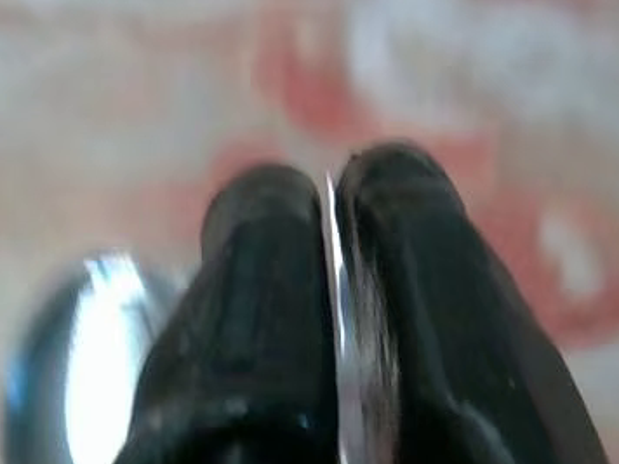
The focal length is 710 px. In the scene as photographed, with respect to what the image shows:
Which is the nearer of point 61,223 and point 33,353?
point 33,353

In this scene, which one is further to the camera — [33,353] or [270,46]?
[270,46]

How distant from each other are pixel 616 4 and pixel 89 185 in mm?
199

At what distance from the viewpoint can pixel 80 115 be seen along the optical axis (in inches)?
8.86

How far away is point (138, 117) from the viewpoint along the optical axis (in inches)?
8.81

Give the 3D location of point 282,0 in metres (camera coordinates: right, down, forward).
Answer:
(-0.011, -0.088, 0.270)

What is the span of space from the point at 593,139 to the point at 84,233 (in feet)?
0.49

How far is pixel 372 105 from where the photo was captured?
0.741 ft

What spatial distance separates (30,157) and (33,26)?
0.08m

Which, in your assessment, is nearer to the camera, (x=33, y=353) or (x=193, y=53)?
(x=33, y=353)

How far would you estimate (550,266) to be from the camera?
6.96 inches

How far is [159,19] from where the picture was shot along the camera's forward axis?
0.864 ft

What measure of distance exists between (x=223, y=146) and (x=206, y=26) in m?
0.07

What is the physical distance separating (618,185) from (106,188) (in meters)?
0.14

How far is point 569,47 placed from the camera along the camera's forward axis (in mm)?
243

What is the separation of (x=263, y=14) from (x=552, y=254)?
5.67 inches

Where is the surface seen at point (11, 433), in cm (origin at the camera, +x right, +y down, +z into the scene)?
(-5.5, 3.7, 12.7)

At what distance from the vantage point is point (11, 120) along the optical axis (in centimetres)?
22.4

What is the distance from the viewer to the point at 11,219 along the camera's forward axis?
0.19 m

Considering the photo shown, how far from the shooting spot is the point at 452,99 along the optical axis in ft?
0.74

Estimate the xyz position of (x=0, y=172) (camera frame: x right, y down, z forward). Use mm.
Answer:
(-91, -17, 206)
